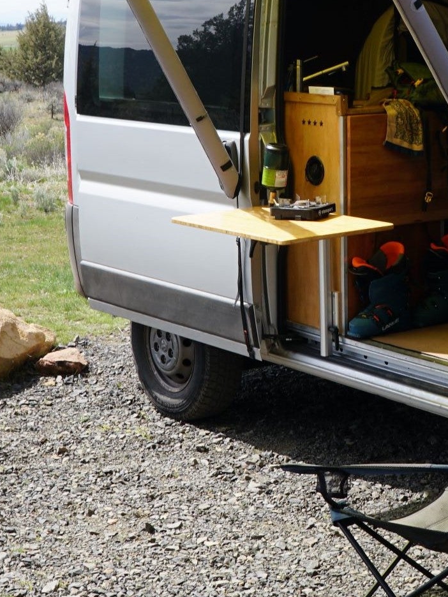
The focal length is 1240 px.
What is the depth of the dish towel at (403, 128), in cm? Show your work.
Opposite edges: (404, 99), (404, 151)
True span ≈ 22.9 cm
Apparent span = 151 − 99 = 52 px
Depth = focal length × true span / apparent span = 1240 × 22.9 / 52 = 546.1 cm
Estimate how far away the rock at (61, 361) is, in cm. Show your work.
Opposite edges: (35, 365), (86, 359)
True span ≈ 30.0 cm
Apparent span = √((86 − 35)² + (365 − 359)²) = 51 px
Depth = focal length × true span / apparent span = 1240 × 30.0 / 51 = 729.4 cm
